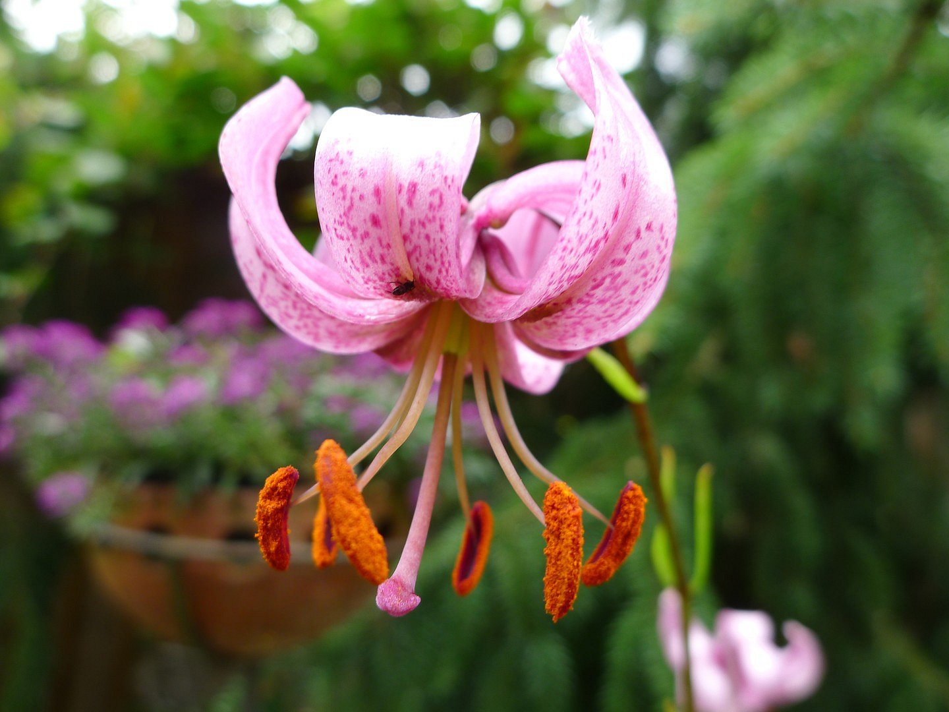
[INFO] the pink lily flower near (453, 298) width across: 5.0cm
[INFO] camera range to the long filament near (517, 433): 13.2cm
